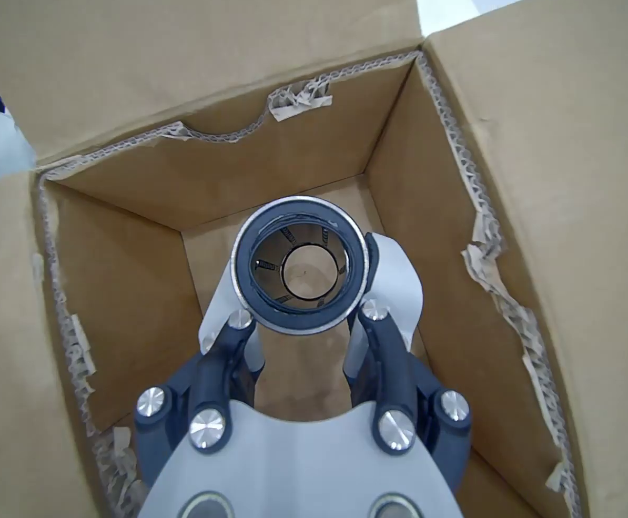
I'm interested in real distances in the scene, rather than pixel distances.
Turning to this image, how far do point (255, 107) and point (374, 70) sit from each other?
0.07m

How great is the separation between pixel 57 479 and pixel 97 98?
0.19 metres

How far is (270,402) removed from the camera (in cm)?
25.9

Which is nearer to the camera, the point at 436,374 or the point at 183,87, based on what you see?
the point at 183,87

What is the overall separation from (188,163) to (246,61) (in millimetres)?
74

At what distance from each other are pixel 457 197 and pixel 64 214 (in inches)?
8.83

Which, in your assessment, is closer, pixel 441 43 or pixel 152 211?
pixel 441 43

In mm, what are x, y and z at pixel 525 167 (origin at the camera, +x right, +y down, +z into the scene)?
(101, -44, 113)

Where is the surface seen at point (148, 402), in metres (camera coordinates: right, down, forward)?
(-0.047, 0.040, 0.068)

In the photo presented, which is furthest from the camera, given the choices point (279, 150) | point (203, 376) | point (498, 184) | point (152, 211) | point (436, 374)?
point (436, 374)

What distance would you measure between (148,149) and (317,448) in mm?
162

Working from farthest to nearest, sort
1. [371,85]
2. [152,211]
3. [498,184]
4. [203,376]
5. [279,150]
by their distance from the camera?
[152,211] → [279,150] → [371,85] → [498,184] → [203,376]

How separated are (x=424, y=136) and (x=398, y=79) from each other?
3.8cm

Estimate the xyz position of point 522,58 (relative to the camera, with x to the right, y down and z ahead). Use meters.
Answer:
(0.105, -0.101, 0.113)

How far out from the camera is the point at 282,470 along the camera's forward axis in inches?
2.02

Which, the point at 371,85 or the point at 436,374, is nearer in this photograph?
the point at 371,85

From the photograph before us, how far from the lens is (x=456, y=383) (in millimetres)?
214

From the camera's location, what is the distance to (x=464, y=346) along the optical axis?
0.594ft

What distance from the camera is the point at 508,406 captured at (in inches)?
5.74

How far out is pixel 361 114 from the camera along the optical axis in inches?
6.66

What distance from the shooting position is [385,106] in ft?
0.55

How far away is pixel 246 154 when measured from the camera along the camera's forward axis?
0.572 ft

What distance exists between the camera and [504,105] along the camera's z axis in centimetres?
11.6
